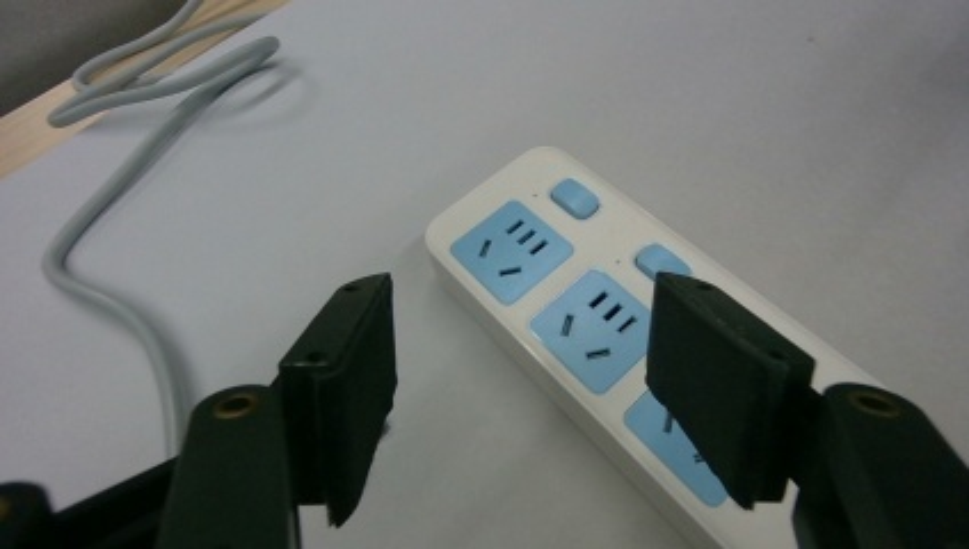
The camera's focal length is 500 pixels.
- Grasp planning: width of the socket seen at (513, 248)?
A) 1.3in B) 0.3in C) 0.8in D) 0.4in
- A
